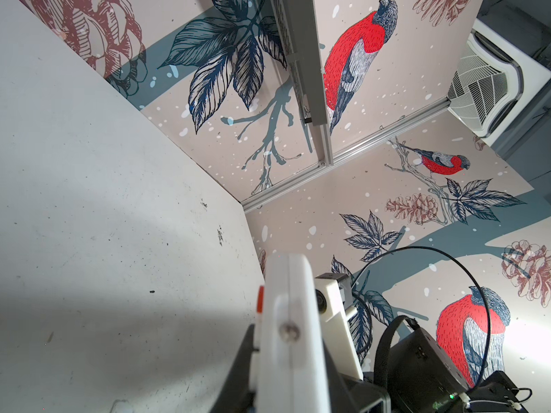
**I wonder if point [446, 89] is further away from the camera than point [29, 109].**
yes

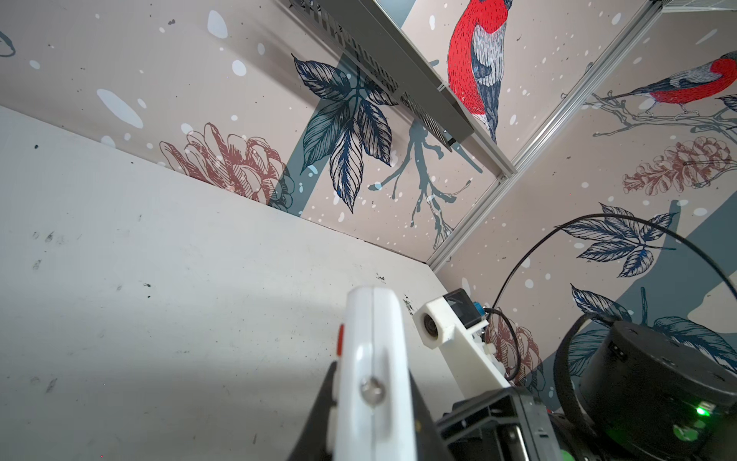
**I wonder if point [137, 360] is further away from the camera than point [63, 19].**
no

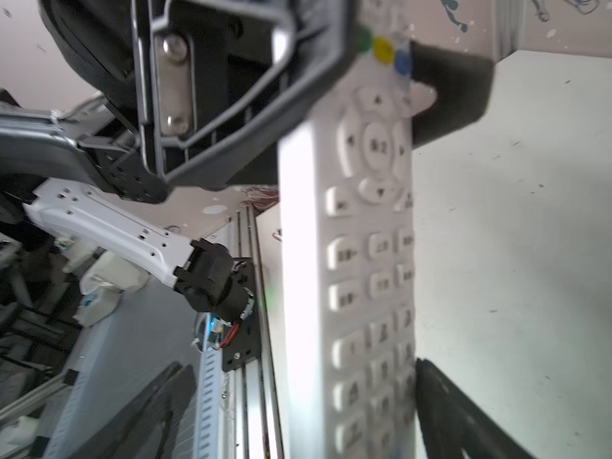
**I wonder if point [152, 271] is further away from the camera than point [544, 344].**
yes

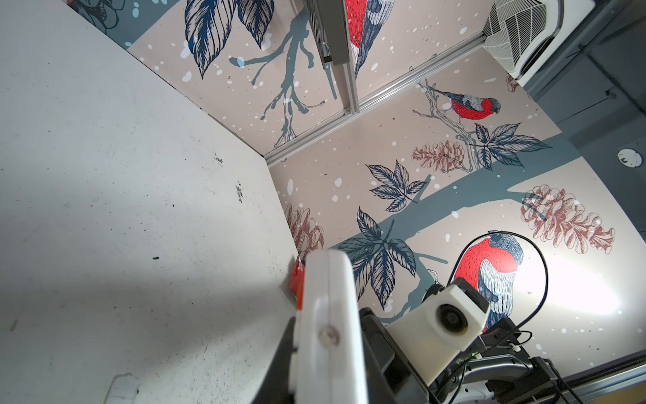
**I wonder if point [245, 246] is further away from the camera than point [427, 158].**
no

